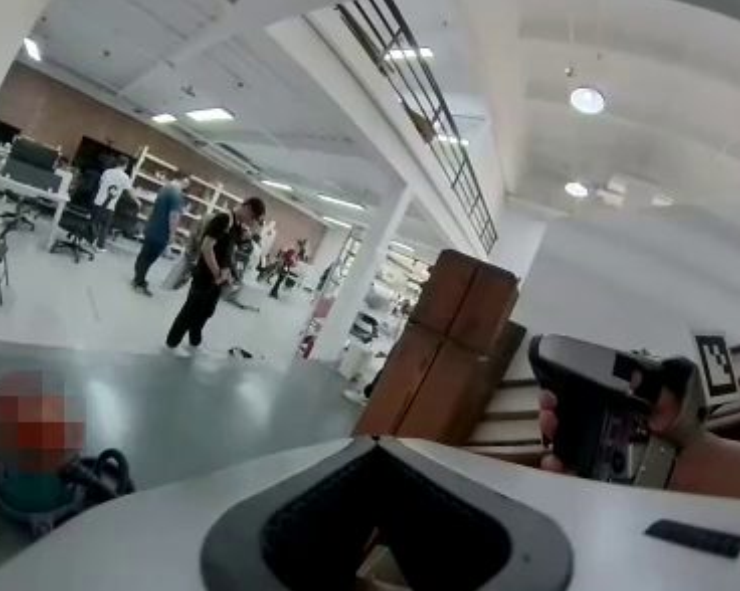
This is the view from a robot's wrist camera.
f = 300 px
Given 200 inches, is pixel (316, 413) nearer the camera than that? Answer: yes
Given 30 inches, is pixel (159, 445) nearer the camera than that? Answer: no
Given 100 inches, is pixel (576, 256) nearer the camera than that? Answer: yes
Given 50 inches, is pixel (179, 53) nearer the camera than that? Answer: no
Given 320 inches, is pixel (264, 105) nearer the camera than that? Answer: yes
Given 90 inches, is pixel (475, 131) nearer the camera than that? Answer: no
